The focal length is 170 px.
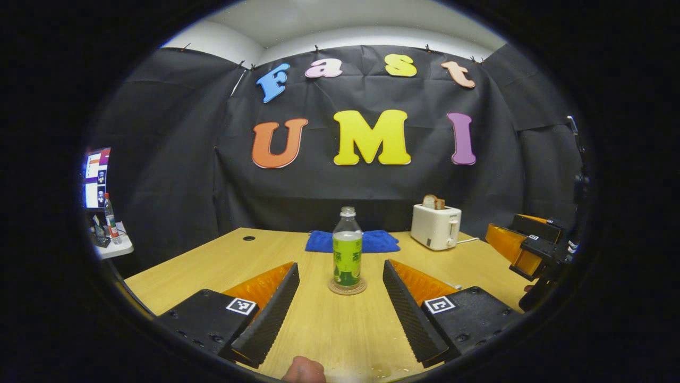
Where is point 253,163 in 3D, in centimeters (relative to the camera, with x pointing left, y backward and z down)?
(42.4, -74.7, -18.4)

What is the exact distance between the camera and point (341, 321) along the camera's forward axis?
0.684 feet

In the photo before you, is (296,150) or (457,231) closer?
(457,231)

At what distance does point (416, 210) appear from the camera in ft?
1.95

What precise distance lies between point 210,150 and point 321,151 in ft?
2.06

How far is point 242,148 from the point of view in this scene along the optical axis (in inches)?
29.59

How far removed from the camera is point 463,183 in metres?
0.65

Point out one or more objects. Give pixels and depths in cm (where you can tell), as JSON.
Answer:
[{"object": "green label", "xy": [347, 249], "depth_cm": 30.1}, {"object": "light wood-grain table", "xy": [223, 266], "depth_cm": 35.2}, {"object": "round coaster", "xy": [347, 287], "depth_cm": 30.3}, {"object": "lit monitor", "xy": [95, 178]}, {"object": "folded blue cloth", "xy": [372, 241], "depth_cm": 55.8}, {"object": "white toaster", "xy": [435, 227], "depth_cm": 46.7}]

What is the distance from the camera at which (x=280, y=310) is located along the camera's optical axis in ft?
0.27

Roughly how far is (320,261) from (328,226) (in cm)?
27.3

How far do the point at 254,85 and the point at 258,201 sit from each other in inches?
33.45

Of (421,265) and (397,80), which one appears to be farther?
(397,80)

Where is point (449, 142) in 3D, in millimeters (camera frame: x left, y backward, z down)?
(-501, -626, -276)

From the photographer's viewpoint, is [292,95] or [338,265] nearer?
[338,265]

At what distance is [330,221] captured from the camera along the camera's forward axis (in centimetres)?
71.2

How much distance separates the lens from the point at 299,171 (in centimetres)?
71.8

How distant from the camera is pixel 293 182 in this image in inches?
28.22

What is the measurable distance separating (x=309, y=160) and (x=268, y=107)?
461mm
